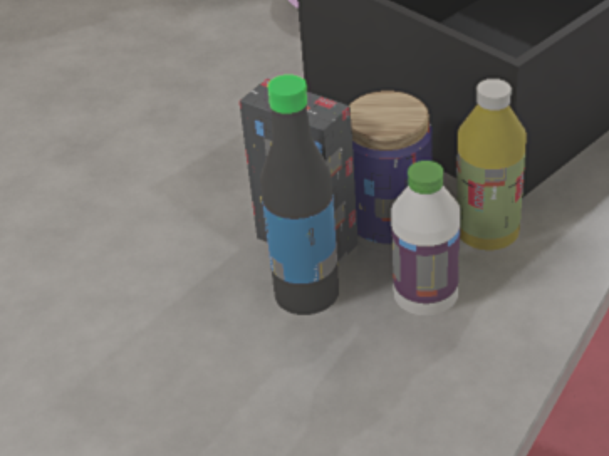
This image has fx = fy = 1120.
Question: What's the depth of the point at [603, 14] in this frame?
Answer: approx. 1.077 m

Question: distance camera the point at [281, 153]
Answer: approx. 0.925 m

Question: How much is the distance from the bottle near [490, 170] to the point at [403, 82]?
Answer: approx. 0.181 m

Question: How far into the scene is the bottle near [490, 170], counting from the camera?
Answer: approx. 1.008 m

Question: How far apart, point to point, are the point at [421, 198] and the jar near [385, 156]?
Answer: approx. 0.085 m

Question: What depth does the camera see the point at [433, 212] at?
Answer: approx. 0.946 m

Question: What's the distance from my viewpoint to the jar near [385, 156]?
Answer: approx. 1.015 m

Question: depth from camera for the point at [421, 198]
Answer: approx. 0.944 m

